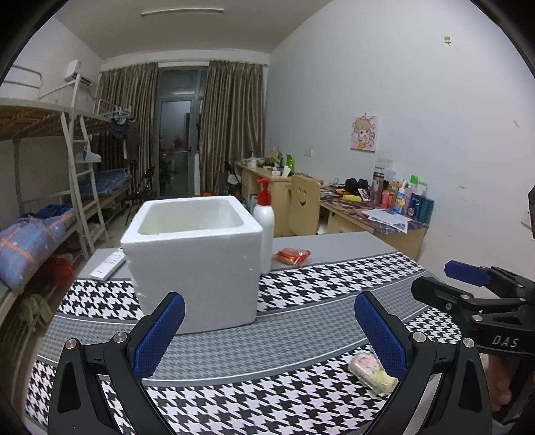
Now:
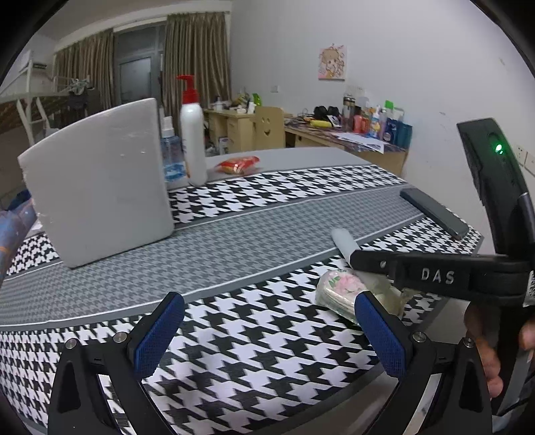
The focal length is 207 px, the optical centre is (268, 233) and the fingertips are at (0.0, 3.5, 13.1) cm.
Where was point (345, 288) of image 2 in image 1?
[366, 365]
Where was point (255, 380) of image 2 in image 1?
[304, 424]
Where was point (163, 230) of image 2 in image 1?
[249, 318]
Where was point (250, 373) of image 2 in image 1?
[302, 420]
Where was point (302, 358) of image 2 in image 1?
[333, 413]
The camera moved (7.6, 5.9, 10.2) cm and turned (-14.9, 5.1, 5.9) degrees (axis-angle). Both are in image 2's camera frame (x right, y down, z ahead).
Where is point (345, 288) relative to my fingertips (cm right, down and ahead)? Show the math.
In image 1: (366, 365)
Lens distortion: too large to triangulate
Depth by eye: about 14.8 cm
Right of the camera: about 6.0 cm
Down from the camera: about 4.3 cm
Offset = (right, down, depth) - fingertips = (6.0, 4.3, 14.8) - (0.0, 3.5, 13.1) = (6.0, 0.8, 1.7) cm
Would closing now pinch that exact spot? no
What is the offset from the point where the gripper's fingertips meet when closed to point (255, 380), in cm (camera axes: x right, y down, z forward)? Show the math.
In image 1: (304, 424)
Lens distortion: too large to triangulate
Depth by eye: about 11.3 cm
Right of the camera: about -0.9 cm
Down from the camera: about 9.9 cm
Offset = (right, down, depth) - fingertips = (-0.9, 9.9, 11.3) - (0.0, 3.5, 13.1) = (-0.9, 6.4, -1.8) cm
Would closing now pinch that exact spot? no
